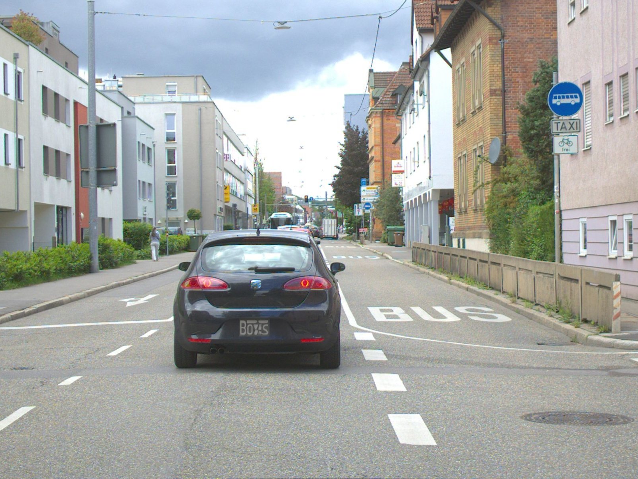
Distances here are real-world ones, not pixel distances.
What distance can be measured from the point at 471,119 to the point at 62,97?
21.7 m

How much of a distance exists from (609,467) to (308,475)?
192 cm

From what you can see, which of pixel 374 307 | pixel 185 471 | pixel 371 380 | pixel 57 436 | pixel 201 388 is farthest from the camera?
pixel 374 307

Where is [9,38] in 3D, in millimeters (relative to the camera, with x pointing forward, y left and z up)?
(54121, 12250, 7921)

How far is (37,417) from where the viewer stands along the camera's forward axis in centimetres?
1095

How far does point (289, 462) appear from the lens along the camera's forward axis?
8.82m

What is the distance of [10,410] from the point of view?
1136 centimetres

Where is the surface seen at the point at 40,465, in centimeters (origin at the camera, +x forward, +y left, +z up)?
(865, 177, -142)

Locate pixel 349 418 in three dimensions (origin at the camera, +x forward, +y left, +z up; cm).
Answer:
(1068, -24, -139)

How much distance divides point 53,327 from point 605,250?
11.6 m

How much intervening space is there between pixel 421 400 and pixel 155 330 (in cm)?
967

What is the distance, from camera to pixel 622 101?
26184 millimetres

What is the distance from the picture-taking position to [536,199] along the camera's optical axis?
37.2 metres

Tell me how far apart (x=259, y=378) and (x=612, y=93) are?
15.3 m

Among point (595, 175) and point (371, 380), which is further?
point (595, 175)

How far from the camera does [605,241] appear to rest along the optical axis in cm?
2771

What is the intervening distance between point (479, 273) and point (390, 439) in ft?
83.0

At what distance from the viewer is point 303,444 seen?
9.50 meters

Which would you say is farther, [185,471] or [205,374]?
[205,374]

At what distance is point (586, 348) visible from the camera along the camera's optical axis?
18136mm

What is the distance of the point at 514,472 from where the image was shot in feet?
28.0

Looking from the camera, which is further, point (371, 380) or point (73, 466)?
point (371, 380)

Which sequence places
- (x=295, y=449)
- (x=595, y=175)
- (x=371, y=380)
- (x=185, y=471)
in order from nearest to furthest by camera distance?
(x=185, y=471), (x=295, y=449), (x=371, y=380), (x=595, y=175)
